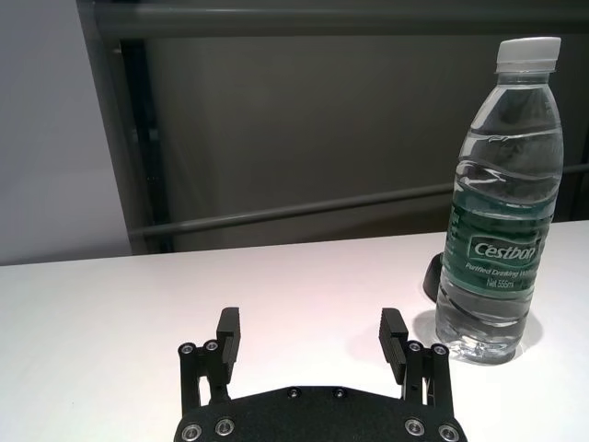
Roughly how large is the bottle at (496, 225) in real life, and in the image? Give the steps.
True span ≈ 22.0 cm
Endpoints: (468, 358), (537, 38)
Apparent span = sqrt((537 - 468)^2 + (358 - 38)^2) = 327 px
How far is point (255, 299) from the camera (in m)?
0.366
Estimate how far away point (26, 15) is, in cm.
37.0
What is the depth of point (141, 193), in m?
0.754
